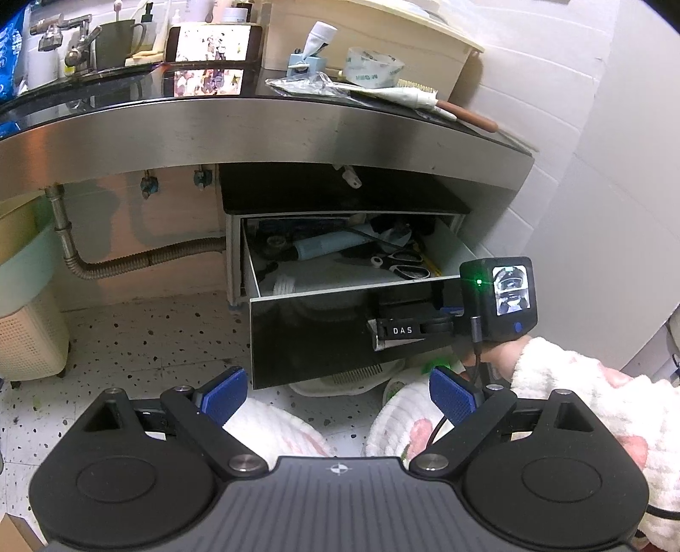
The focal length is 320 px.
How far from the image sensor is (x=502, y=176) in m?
0.443

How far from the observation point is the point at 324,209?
45.8cm

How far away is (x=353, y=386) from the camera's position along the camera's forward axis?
78.8 centimetres

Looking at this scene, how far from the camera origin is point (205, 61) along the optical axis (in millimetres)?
395

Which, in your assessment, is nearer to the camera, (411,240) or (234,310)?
(411,240)

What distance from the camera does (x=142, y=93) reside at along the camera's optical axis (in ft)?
0.750

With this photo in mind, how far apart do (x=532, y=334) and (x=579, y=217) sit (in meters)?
0.230

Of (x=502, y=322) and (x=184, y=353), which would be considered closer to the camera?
(x=502, y=322)

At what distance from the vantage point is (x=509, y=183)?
18.20 inches

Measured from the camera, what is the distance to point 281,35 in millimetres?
363

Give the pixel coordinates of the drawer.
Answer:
[340,292]

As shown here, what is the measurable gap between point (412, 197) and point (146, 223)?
2.425ft

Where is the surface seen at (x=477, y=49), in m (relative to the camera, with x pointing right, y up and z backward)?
(0.261, 0.471, -0.428)

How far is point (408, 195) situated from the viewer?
560mm

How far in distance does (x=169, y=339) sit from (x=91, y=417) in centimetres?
95.6

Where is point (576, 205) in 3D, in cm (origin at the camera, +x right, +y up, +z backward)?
(37.3, 14.2, -38.5)

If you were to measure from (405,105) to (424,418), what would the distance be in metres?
0.391

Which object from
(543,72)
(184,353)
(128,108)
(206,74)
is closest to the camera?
(128,108)
